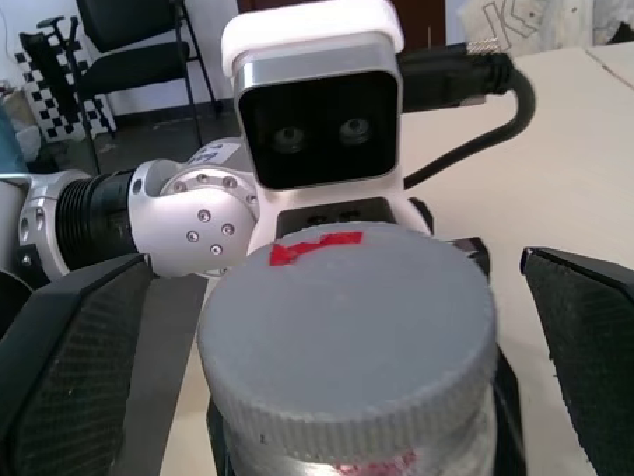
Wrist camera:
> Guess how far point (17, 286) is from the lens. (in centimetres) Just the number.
26.7
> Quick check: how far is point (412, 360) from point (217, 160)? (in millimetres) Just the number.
190
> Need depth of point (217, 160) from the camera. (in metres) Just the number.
0.252
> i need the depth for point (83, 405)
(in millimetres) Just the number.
71
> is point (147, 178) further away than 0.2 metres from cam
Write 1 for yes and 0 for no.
1
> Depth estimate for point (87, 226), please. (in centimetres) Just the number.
25.7
